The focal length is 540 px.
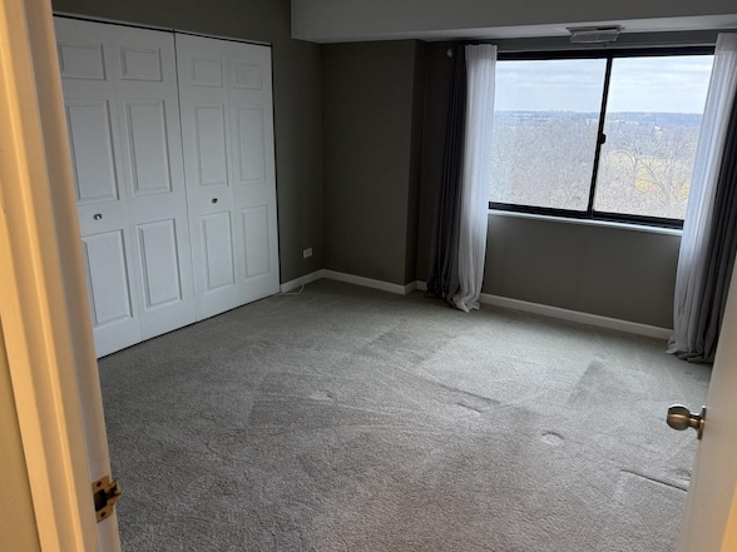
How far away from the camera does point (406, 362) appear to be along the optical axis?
3553 mm

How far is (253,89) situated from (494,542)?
350 centimetres

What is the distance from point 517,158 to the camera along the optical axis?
4.31 meters

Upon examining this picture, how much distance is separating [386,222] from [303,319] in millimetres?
1204

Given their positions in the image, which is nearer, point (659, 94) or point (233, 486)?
point (233, 486)

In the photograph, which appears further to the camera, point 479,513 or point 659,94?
point 659,94

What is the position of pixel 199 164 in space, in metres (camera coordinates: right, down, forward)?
(-1.22, -0.81, 3.91)

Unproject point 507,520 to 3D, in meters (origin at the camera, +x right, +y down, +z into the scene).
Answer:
(0.56, 0.99, 2.19)

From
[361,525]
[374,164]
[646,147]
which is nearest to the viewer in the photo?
[361,525]

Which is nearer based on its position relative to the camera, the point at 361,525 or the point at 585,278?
the point at 361,525

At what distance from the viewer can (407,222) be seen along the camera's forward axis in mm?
4720

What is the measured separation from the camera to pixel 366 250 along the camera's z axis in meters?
4.99

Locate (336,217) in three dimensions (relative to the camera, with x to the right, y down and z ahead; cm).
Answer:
(-30, -56, 510)

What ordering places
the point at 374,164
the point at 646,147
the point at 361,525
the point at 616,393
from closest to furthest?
the point at 361,525 < the point at 616,393 < the point at 646,147 < the point at 374,164

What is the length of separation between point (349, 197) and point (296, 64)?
122 cm

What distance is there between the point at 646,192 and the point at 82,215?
3776 mm

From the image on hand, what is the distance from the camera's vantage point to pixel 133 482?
2.37 meters

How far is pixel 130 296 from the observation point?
3.62 m

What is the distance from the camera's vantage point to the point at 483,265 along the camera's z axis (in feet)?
14.7

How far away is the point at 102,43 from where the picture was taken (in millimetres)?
3167

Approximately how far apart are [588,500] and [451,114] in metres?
3.03

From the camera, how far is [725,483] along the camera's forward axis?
704 millimetres

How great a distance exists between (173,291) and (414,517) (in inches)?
98.3
